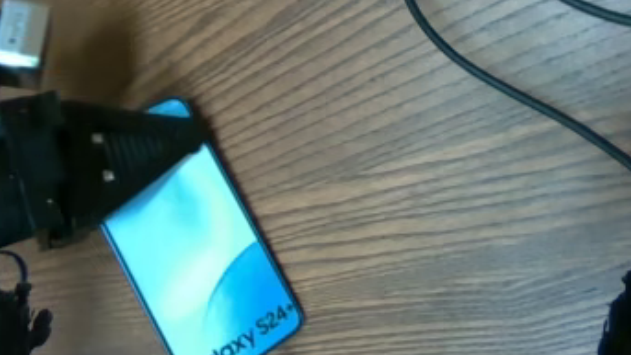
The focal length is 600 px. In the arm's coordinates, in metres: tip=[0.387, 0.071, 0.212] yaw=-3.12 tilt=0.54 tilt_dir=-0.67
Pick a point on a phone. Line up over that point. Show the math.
Phone: pixel (205, 276)
Spot straight below the gripper: (513, 134)
Gap right in the picture ≈ -0.169 m
Gap up in the picture ≈ -0.094 m
Picture right, in the arm's axes = (cos(yaw), sin(yaw)) = (cos(-3.12), sin(-3.12)) = (-1.000, -0.022)
Picture up, in the arm's axes = (-sin(yaw), cos(yaw)) = (0.022, -1.000)
Move = gap right × picture right + gap up × picture up = -0.169 × (-1.000, -0.022) + (-0.094) × (0.022, -1.000) = (0.167, 0.098) m
Target = tip + move = (0.387, 0.071) + (0.167, 0.098) = (0.554, 0.169) m
Distance to move = √(0.167² + 0.098²) = 0.194 m
Lined up already (within 0.02 m)? 0.194 ≥ 0.02, so no
